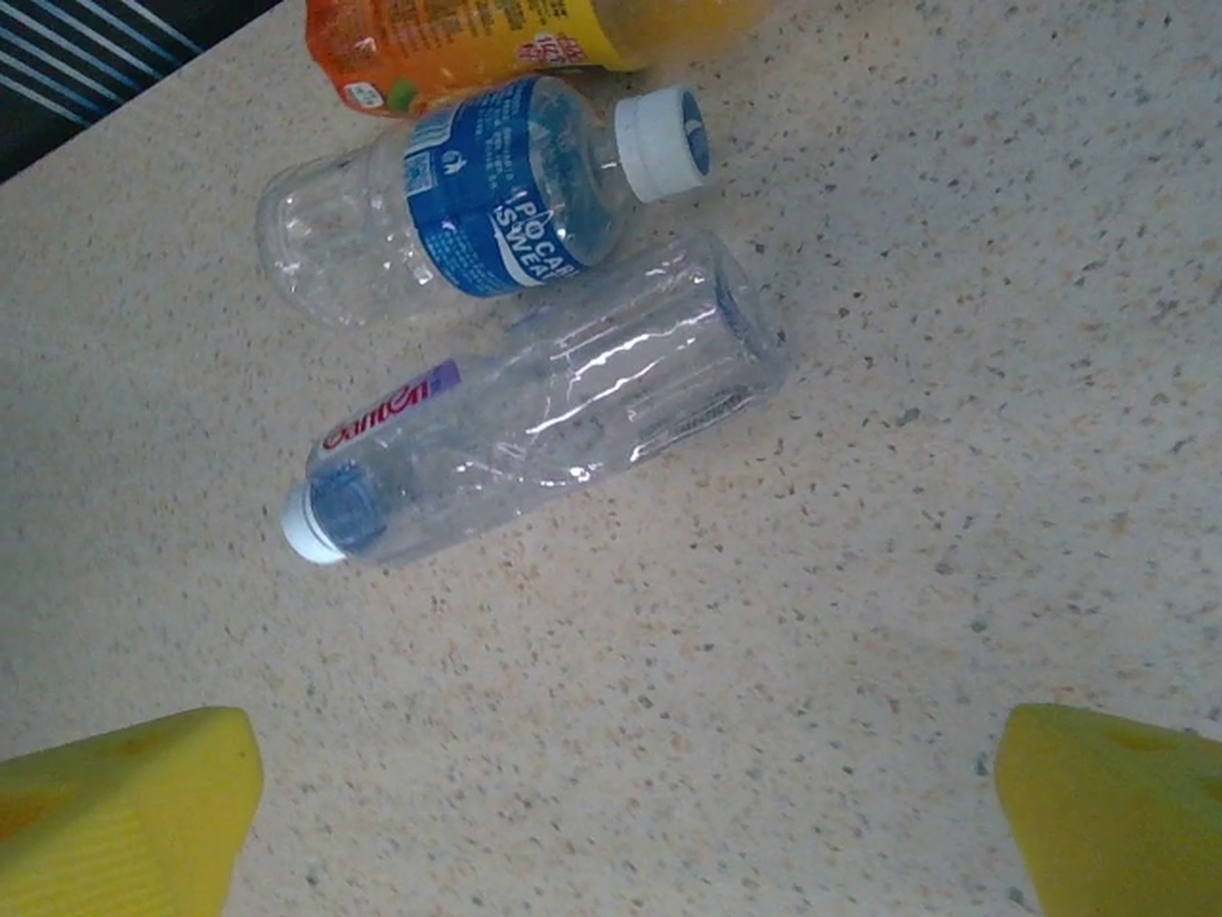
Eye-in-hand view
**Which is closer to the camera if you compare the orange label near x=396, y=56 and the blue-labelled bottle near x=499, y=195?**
the blue-labelled bottle

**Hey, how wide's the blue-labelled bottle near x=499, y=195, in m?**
approximately 0.059 m

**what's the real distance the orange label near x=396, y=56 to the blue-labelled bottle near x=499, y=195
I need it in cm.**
approximately 9.2 cm

